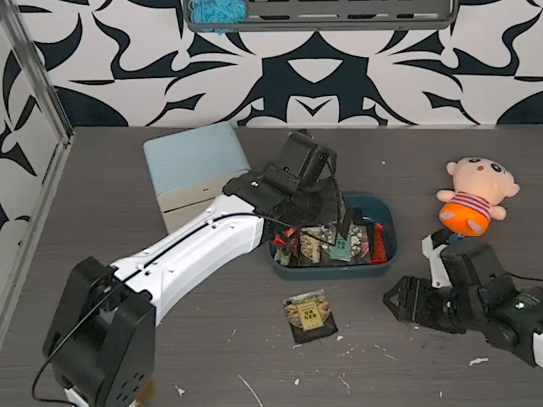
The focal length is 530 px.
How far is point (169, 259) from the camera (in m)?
0.525
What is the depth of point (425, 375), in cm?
87.4
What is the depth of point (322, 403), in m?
0.840
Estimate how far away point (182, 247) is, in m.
0.539
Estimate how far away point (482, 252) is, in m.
0.654
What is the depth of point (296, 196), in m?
0.673
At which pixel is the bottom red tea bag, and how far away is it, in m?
(378, 257), 0.996 m
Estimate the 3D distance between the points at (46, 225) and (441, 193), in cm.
80.0
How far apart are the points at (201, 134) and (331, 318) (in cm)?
41.4
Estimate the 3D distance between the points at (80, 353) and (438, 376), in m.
0.606
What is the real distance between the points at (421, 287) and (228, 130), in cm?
46.4
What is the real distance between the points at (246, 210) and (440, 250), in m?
0.265
